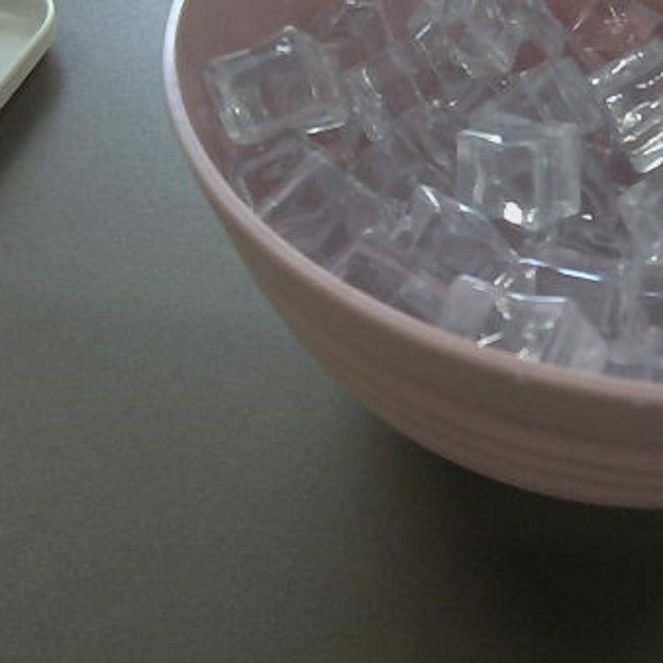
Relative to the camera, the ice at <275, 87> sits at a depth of 20 cm.
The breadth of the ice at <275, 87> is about 2 cm.
